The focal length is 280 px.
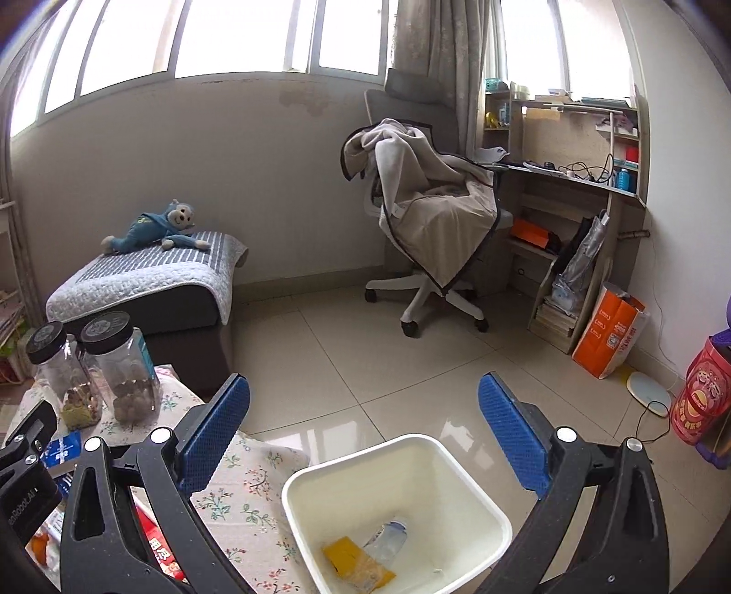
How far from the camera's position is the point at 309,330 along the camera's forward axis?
1.069 meters

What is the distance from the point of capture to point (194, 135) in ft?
2.763

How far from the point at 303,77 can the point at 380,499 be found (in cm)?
144.1

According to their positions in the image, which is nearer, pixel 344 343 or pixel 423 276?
pixel 344 343

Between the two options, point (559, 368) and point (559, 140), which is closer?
point (559, 368)

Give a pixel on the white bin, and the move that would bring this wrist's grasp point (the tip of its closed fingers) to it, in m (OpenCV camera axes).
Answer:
(452,464), offset (0.111, 0.179, 0.179)

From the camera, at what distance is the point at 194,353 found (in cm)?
60.9

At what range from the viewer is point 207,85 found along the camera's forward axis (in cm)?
76.3

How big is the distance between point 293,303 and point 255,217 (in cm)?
42.5

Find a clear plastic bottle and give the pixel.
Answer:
(389, 538)

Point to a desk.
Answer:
[570, 182]

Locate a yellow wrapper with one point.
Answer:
[352,559]

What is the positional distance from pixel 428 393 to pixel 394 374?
0.425 ft

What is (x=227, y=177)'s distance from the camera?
989 mm

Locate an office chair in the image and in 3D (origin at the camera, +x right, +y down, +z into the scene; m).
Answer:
[415, 105], at (0.237, -0.915, 1.093)

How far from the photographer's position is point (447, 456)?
0.320 metres

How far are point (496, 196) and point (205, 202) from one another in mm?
1168

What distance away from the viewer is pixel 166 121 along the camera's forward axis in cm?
74.9

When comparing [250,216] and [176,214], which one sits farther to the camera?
[250,216]

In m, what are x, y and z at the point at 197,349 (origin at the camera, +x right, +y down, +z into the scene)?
(-0.422, 0.128, 0.610)

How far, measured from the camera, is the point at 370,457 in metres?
0.331

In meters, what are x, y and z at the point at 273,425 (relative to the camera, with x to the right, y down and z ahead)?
(-0.239, 0.327, 0.651)
